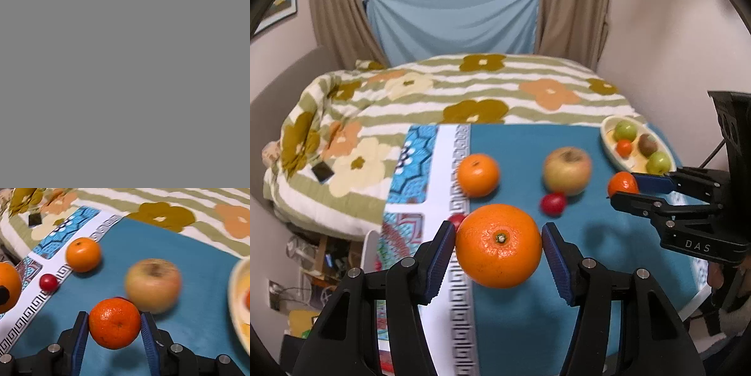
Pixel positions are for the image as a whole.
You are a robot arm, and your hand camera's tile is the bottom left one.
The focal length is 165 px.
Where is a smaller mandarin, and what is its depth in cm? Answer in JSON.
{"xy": [115, 323], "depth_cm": 10.9}
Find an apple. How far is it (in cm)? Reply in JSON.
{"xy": [153, 286], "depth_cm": 17.9}
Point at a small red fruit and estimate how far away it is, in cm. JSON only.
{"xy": [48, 282], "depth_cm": 25.4}
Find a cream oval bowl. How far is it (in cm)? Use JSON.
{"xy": [233, 296], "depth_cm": 17.7}
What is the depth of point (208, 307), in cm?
21.0
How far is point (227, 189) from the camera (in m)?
0.701
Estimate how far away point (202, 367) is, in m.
0.063
